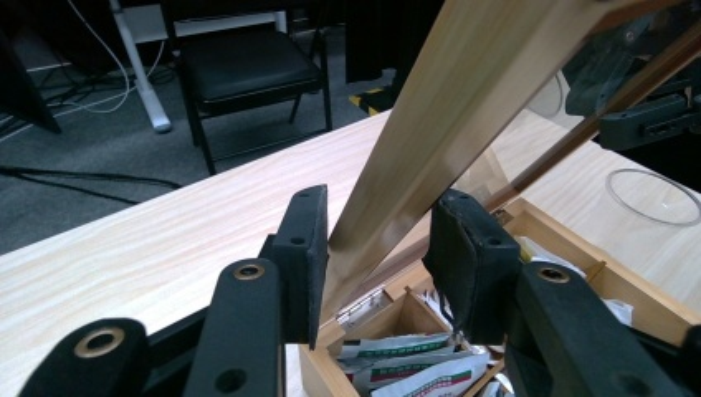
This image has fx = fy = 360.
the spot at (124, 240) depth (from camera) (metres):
0.35
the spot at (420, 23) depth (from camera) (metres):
1.41
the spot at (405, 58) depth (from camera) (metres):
1.53
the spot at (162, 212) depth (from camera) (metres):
0.38
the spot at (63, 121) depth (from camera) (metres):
1.57
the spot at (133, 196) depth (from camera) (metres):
1.27
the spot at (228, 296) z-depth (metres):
0.06
